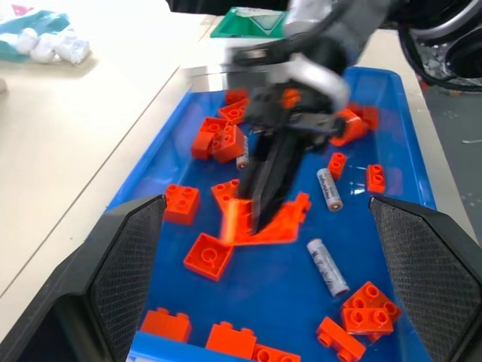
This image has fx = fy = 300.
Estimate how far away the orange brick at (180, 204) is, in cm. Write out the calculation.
Real span ≈ 3.2 cm
Endpoints: (178, 222), (184, 187)
Span in pixels = √((184 − 178)² + (222 − 187)²) = 36 px
Distance = focal length × real span ÷ span in pixels = 300 × 3.2 ÷ 36 = 26.7 cm
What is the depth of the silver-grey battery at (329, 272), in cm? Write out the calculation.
Real span ≈ 4.6 cm
Endpoints: (312, 240), (341, 293)
Span in pixels = √((341 − 312)² + (293 − 240)²) = 60 px
Distance = focal length × real span ÷ span in pixels = 300 × 4.6 ÷ 60 = 23.0 cm
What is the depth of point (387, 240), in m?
0.092
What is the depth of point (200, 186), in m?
0.300
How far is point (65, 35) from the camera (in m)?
0.504
